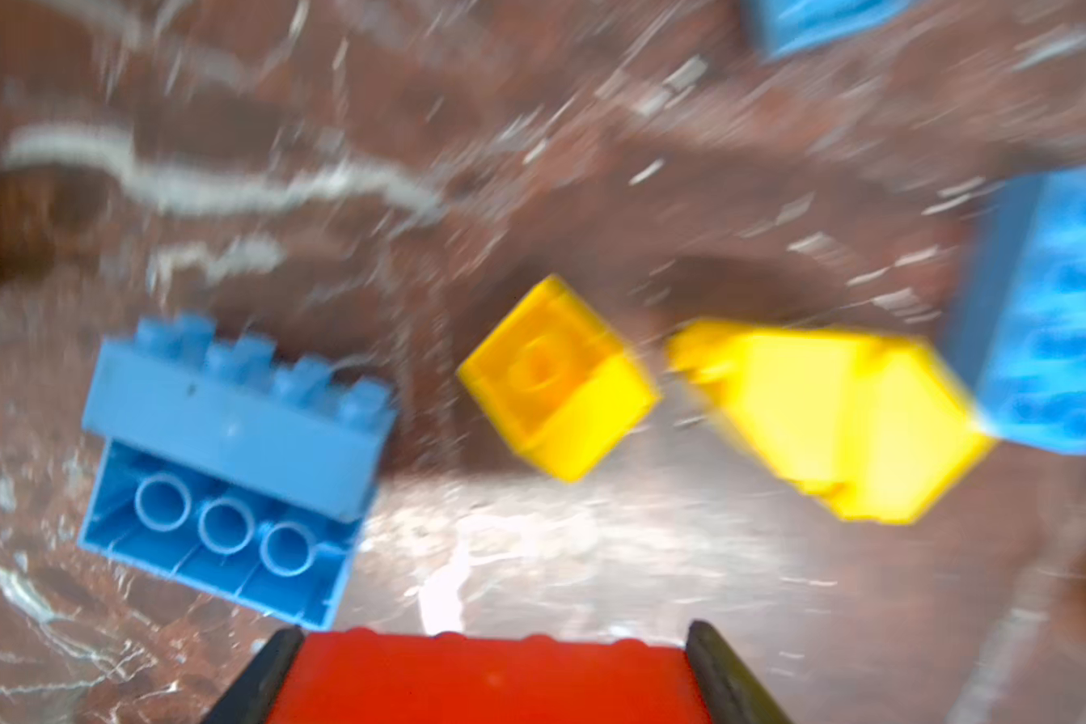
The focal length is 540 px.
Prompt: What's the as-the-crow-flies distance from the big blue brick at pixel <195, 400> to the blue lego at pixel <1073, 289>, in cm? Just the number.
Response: 21.5

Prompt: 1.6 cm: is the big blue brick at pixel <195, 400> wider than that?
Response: yes

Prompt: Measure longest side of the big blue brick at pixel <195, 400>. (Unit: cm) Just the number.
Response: 6.5

